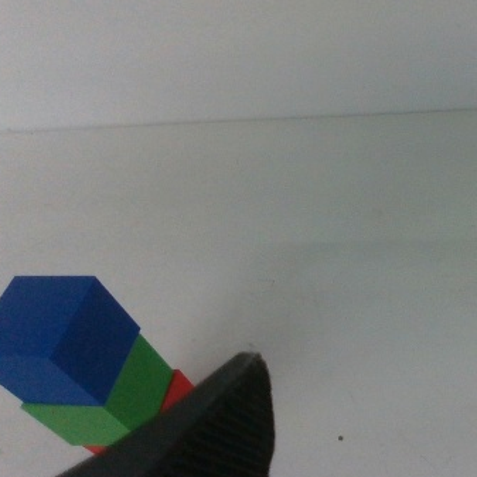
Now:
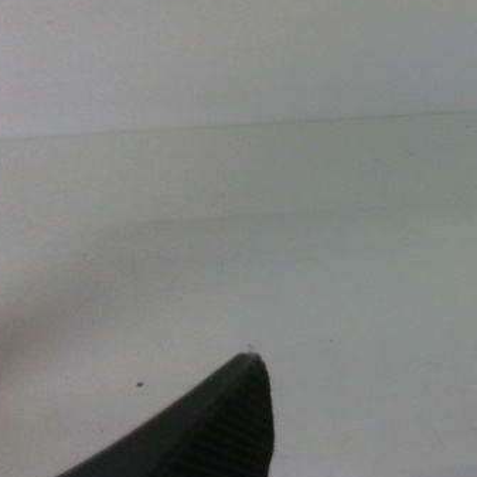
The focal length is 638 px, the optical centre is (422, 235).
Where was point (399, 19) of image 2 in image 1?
out of view
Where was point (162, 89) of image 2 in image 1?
[309, 82]
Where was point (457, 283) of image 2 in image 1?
out of view
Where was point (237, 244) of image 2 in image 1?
[398, 278]
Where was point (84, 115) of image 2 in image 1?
[239, 103]
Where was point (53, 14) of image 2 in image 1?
[207, 19]
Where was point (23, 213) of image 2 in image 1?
[207, 224]
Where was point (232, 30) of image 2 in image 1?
[377, 30]
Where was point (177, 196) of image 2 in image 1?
[337, 211]
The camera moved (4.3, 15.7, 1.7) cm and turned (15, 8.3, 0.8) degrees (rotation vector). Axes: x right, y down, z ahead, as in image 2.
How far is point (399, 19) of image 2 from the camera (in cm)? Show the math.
Same point in image 1: out of view, so can't triangulate
Depth ≈ 57.8 cm
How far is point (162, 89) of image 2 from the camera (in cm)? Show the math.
Same point in image 1: (309, 82)
Lens distortion: small
With the camera's turn undone = (309, 82) rotated by (-15, -8.3, -0.8) degrees = (214, 252)
Disparity in y = 252 − 89 = 163 px
Pixels from centre = 252 − 235 = 17 px
Depth = (focal length × move down − pixels from centre × move ahead) / disparity = (638 × 15.7 − 17 × 1.7) / 163 = (10016.6 − 28.9) / 163 = 9987.7 / 163 = 61.3 cm
